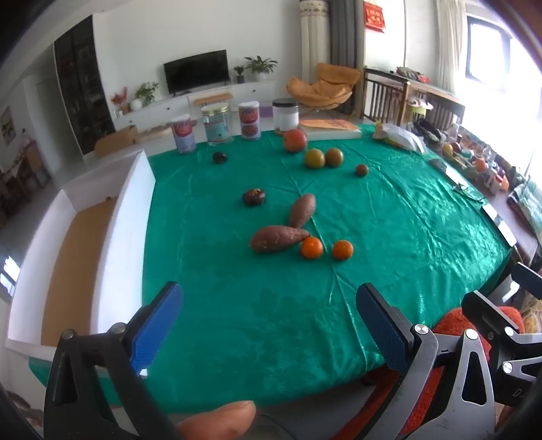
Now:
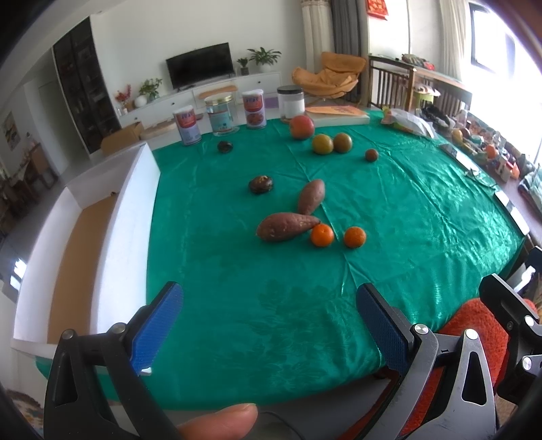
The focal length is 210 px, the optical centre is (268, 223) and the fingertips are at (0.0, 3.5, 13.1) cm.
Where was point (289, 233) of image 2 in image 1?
[280, 245]
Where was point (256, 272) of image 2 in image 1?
[250, 282]
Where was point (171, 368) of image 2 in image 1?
[168, 372]
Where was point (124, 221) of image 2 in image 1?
[122, 228]
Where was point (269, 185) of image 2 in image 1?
[262, 198]
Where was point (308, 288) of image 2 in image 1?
[299, 297]
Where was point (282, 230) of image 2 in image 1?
[274, 242]
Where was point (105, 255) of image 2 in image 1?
[104, 261]
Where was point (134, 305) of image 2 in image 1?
[131, 311]
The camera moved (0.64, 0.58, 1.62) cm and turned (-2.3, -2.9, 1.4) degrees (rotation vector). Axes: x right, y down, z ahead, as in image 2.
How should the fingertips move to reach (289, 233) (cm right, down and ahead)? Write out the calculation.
In image 1: (280, 245)
Lens distortion: small
With the camera's turn undone = (280, 245) rotated by (2.3, 2.9, -1.4) degrees = (291, 236)
Parallax in y = 236 - 233 = 3 px, too small to triangulate
Depth ≈ 29.0 cm
Right of the camera = (x - centre x) · depth / focal length = (289 - 268) · 29.0 / 210 = 2.9 cm
Down from the camera = (y - centre y) · depth / focal length = (233 - 223) · 29.0 / 210 = 1.4 cm
Offset = (right, down, depth) - fingertips = (2.9, 1.4, 29.0) - (0.0, 3.5, 13.1) = (2.9, -2.1, 15.9) cm
Between the fingers? no
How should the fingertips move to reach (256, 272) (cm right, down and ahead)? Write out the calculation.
In image 1: (250, 282)
Lens distortion: small
With the camera's turn undone = (250, 282) rotated by (2.3, 2.9, -1.4) degrees = (262, 273)
Parallax in x = 262 - 256 = 6 px, too small to triangulate
Depth ≈ 27.5 cm
Right of the camera ≈ -1.5 cm
Down from the camera ≈ 6.6 cm
Offset = (right, down, depth) - fingertips = (-1.5, 6.6, 27.5) - (0.0, 3.5, 13.1) = (-1.5, 3.1, 14.4) cm
Between the fingers? no
